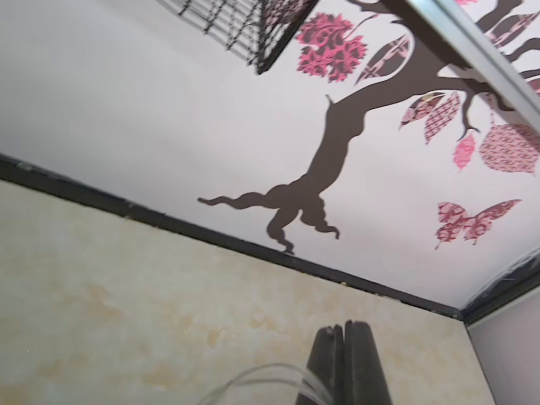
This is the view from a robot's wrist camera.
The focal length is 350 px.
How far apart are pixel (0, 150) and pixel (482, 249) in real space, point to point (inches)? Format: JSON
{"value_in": 32.7}
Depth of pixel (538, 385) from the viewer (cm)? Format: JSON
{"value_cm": 70.4}
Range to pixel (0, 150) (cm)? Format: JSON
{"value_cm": 45.3}
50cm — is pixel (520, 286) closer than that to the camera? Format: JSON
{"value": false}
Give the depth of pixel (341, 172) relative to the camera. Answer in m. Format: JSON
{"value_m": 0.519}
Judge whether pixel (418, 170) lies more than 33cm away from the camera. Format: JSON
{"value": true}
